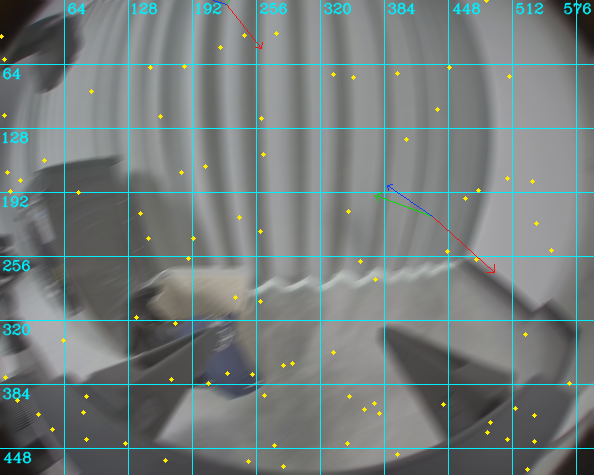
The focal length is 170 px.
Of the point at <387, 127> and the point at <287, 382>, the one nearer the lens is the point at <287, 382>.
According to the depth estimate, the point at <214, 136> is 0.685 m from the camera.
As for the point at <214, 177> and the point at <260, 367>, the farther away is the point at <214, 177>.
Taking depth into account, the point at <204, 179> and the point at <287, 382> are 0.905 m apart.
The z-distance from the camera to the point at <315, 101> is 0.658 m.
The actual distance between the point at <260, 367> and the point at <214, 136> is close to 1.003 m.
